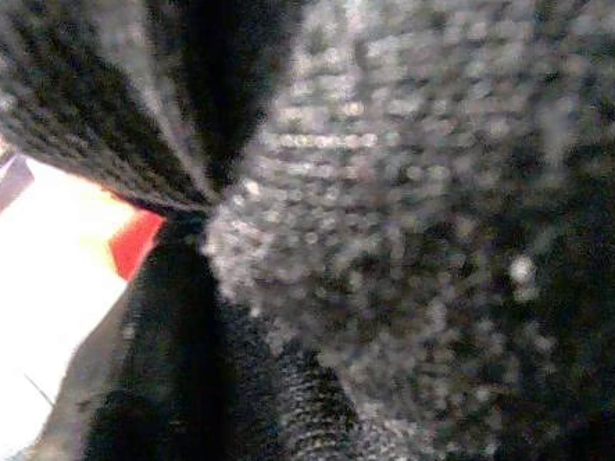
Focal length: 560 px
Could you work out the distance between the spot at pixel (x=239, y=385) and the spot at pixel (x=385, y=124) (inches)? Somewhere around 1.5 in.
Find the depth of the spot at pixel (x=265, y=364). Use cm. 6.8 cm, roughly.
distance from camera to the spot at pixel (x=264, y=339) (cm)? Looks like 6.9 cm.
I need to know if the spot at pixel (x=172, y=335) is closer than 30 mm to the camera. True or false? false
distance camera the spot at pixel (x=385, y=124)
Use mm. Looks like 50 mm.
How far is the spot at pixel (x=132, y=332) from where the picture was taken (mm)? Around 65 mm.
